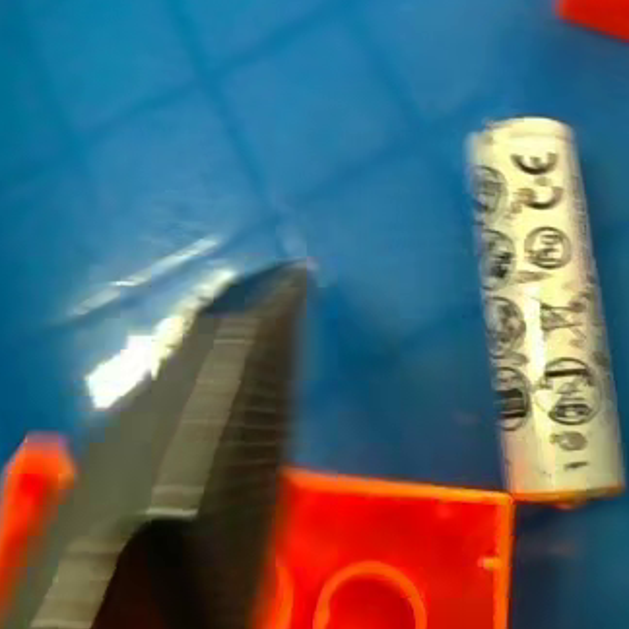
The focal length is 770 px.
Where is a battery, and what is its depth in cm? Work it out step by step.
Location: (536, 253)
Edges: (519, 118), (568, 501)
Span in pixels = sqrt((568 - 519)**2 + (501 - 118)**2) = 386 px
Physical span ~ 5.3 cm
Distance = focal length * physical span / span in pixels = 770 * 5.3 / 386 = 10.6 cm
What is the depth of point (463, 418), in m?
0.113
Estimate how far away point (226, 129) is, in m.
0.130
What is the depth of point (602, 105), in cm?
12.3
